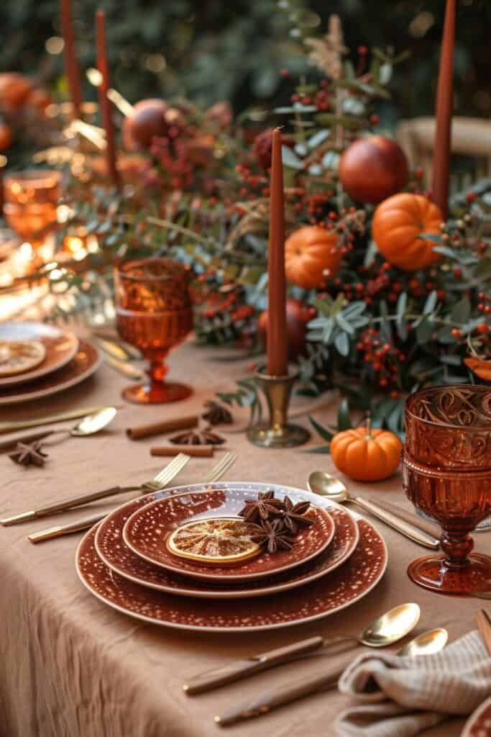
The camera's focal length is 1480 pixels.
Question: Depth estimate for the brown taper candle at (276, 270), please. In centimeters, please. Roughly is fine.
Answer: approx. 148 centimeters

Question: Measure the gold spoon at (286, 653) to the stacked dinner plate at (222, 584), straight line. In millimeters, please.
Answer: approx. 99 millimeters

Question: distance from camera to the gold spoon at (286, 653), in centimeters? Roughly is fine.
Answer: approx. 112 centimeters

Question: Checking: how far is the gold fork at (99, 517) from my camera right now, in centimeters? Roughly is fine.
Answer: approx. 136 centimeters

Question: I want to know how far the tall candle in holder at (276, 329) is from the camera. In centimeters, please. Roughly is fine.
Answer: approx. 150 centimeters

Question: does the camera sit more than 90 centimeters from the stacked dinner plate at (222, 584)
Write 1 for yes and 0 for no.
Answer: 1

